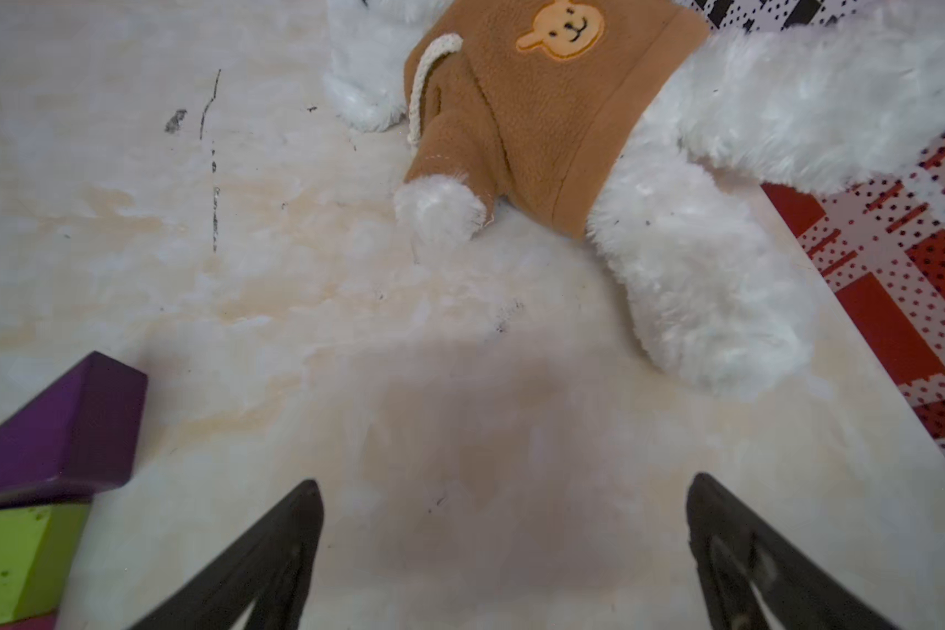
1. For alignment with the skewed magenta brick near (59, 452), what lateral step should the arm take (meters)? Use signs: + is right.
-0.138
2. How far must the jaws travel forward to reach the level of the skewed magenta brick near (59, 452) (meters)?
0.020
